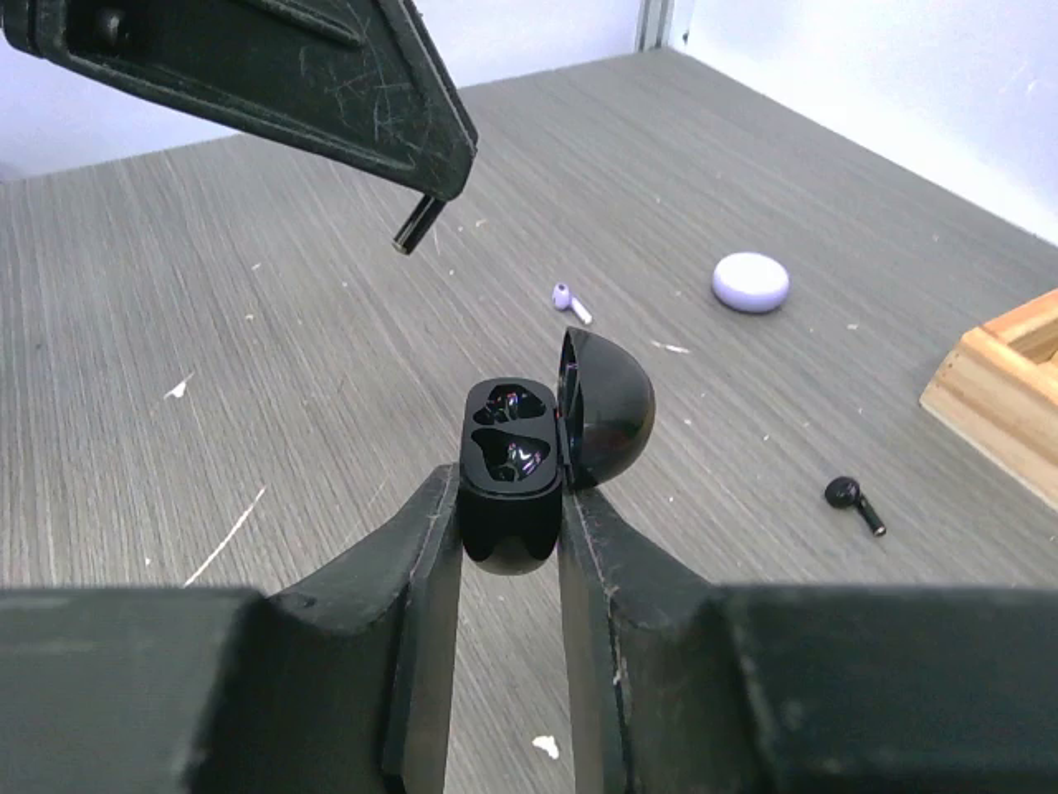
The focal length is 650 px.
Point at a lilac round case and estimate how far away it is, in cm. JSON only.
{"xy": [751, 282], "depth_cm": 41.5}
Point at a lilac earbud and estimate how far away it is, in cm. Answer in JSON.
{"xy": [564, 298], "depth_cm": 41.6}
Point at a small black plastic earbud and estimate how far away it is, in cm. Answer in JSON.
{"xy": [843, 492], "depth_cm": 31.7}
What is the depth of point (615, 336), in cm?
40.6
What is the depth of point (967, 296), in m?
0.439
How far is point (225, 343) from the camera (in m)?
0.399
